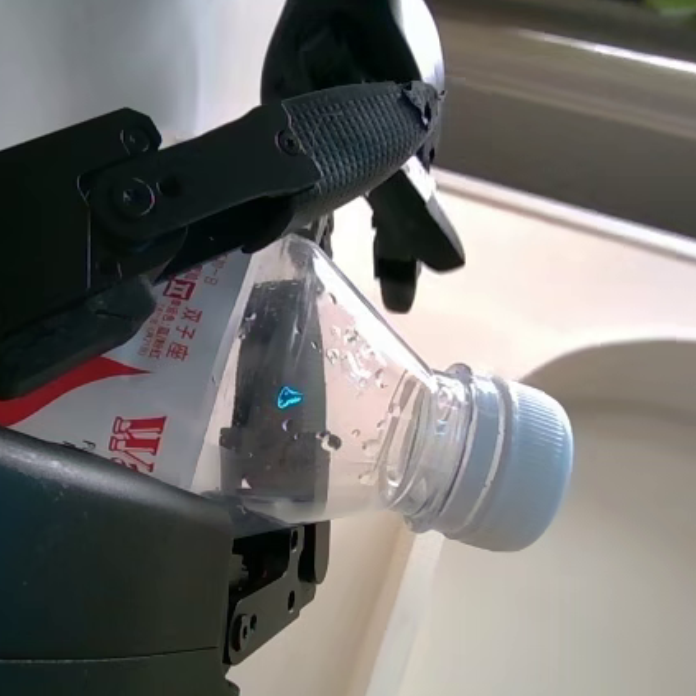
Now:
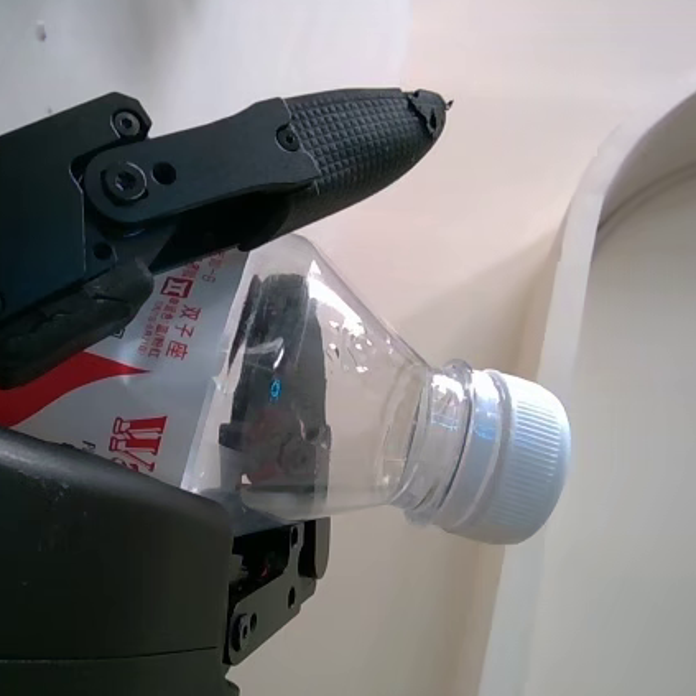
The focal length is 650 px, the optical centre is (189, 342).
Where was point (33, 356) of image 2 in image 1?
on the gripper
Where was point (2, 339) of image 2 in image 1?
on the gripper
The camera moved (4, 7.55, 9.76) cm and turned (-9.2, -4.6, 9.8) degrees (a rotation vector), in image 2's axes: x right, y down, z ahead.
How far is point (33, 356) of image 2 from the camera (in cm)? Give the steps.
Match in image 1: it moves with the camera, so can't triangulate
Estimated depth ≈ 7.5 cm
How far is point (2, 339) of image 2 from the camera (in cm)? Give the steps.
Match in image 1: it moves with the camera, so can't triangulate
Estimated depth ≈ 7.3 cm
